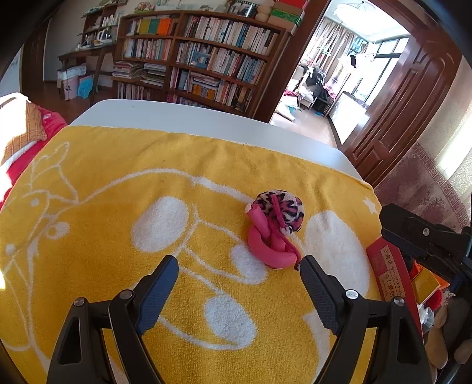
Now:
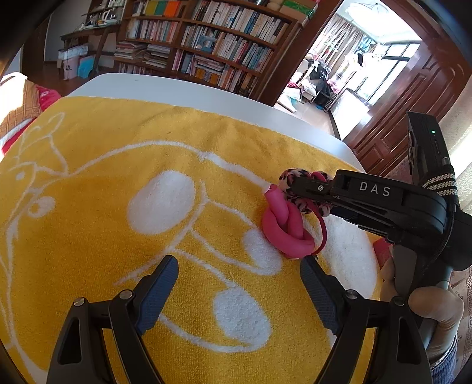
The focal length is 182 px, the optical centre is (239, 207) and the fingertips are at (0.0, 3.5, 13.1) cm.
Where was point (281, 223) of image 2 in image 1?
[264, 238]
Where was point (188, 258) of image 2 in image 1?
[183, 271]
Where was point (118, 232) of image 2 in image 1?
[124, 251]
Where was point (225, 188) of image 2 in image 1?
[214, 208]
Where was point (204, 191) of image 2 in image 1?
[196, 212]
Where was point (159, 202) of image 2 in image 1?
[157, 225]
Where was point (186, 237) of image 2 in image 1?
[181, 253]
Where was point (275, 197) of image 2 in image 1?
[257, 215]
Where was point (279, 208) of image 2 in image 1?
[260, 225]
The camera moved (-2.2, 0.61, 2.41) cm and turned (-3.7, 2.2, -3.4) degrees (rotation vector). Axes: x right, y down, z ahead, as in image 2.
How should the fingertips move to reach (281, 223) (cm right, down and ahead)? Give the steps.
Match in image 1: (264, 238)
Lens distortion: small
Without the rotation = (264, 238) rotated by (3.7, -2.2, 3.4) degrees = (255, 227)
Shift in x = 255 - 281 = -26 px
Pixels from centre = 255 - 239 = 16 px
Depth = (focal length * move right - pixels from centre * move ahead) / shift = (182 * (-2.2) - 16 * 2.41) / (-26) = (-400.4 - 38.56) / (-26) = -438.96 / (-26) = 16.9 cm
Right of the camera ~ 4.1 cm
Down from the camera ~ 1.5 cm
Offset = (right, down, depth) - fingertips = (4.1, 1.5, 16.9) - (0.0, 3.5, 13.1) = (4.1, -2.0, 3.8) cm
Between the fingers? no
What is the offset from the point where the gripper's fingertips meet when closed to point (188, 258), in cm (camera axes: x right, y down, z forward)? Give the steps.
Match in image 1: (183, 271)
Lens distortion: too large to triangulate
Estimated depth ~ 13.1 cm
Right of the camera ~ -3.8 cm
Down from the camera ~ 3.9 cm
Offset = (right, down, depth) - fingertips = (-3.8, 3.9, 13.1) - (0.0, 3.5, 13.1) = (-3.8, 0.4, 0.0) cm
Between the fingers? maybe
